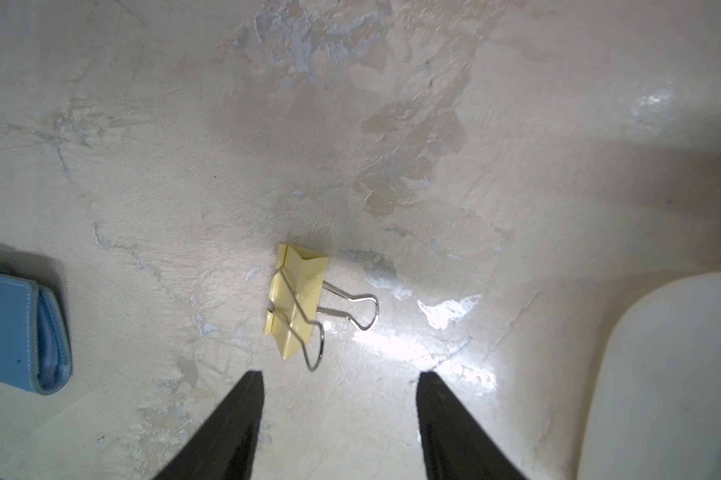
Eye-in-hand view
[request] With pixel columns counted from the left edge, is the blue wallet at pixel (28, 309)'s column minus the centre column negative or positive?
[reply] Negative
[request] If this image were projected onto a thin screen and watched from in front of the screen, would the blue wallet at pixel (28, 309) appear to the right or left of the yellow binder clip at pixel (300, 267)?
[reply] Left
